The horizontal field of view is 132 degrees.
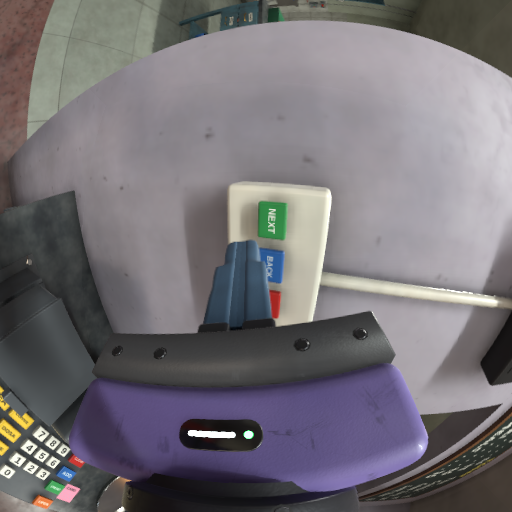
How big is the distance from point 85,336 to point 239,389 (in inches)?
22.16

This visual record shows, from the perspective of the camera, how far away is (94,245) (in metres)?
0.378

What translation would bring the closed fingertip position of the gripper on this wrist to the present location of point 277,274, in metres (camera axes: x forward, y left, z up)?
(0.058, -0.028, -0.016)

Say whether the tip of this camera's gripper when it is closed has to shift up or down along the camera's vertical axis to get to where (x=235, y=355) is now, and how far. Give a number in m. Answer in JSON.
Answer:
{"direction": "down", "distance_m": 0.026}

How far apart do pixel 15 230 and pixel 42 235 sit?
63 mm

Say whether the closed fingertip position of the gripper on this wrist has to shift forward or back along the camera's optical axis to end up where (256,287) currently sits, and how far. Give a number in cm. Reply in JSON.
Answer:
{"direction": "back", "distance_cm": 5.3}

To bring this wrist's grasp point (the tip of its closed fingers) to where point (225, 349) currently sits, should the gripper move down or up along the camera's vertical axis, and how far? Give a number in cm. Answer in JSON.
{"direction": "down", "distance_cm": 2.5}

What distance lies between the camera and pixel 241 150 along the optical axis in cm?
22.5

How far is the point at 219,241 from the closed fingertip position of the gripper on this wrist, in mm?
132

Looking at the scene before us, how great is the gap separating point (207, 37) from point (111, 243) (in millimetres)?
370

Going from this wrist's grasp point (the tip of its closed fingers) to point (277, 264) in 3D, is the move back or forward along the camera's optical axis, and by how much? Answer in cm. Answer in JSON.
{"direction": "forward", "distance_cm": 5.4}

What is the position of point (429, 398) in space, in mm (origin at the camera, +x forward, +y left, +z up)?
(271, -334, -275)

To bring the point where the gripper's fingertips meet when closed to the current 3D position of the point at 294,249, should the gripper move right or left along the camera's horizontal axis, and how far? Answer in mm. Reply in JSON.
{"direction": "right", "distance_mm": 44}

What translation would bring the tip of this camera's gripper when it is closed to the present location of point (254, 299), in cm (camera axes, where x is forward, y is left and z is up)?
(-6.1, -0.7, -1.6)

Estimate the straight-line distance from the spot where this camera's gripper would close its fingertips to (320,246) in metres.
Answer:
0.082

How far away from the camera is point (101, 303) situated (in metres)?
0.453

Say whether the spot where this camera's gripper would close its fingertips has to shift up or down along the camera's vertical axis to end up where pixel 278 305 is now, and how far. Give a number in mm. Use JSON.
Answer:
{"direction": "down", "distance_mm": 49}

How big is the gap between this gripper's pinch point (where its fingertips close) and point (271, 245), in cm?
6.6

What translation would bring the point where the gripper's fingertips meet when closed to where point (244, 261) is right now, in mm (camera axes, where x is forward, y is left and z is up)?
(-31, -1, -1)

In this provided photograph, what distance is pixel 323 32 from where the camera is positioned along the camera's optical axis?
14.2 cm
